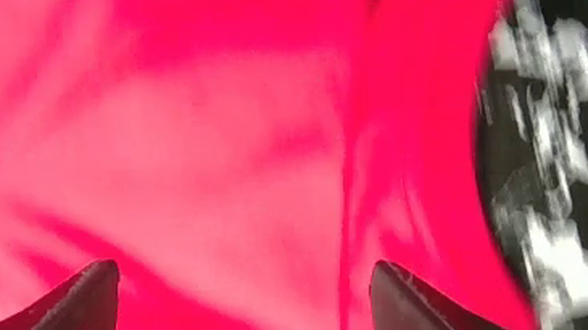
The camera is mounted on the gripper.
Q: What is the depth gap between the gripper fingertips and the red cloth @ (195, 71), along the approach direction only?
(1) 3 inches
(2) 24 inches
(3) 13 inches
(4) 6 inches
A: 1
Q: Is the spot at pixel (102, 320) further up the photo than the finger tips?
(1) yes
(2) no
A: 2
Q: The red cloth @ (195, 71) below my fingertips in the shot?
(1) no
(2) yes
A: 1
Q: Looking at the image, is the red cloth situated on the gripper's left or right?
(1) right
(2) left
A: 2
